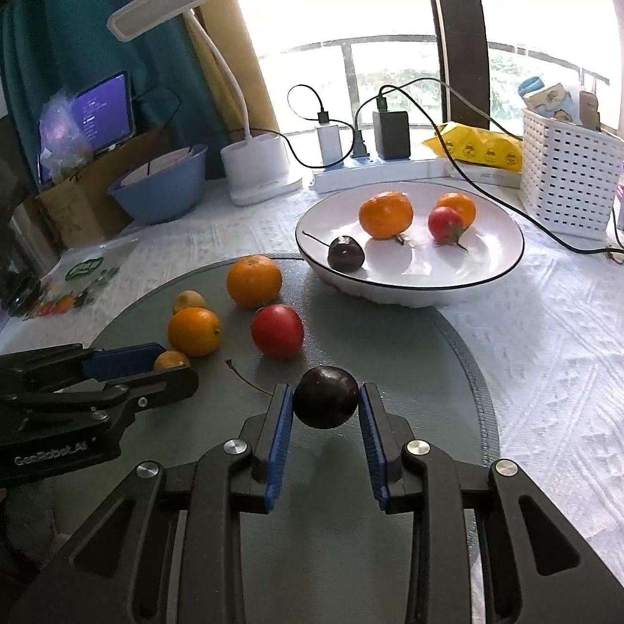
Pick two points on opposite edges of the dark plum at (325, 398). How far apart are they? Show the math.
Actual span ~ 2.7 cm
Opposite edges: (317, 428), (335, 366)
Span in pixels = sqrt((335 - 317)**2 + (428 - 366)**2) = 65 px
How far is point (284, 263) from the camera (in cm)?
24.5
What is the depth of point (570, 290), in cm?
16.9
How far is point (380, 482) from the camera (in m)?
0.070
